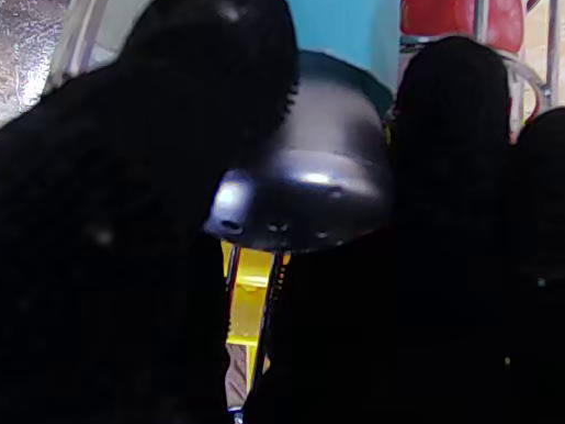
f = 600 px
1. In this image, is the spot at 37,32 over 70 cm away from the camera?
No.
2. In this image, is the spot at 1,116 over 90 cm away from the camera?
No.
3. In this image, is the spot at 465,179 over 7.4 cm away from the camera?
Yes.
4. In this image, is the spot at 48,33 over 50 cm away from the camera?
No.
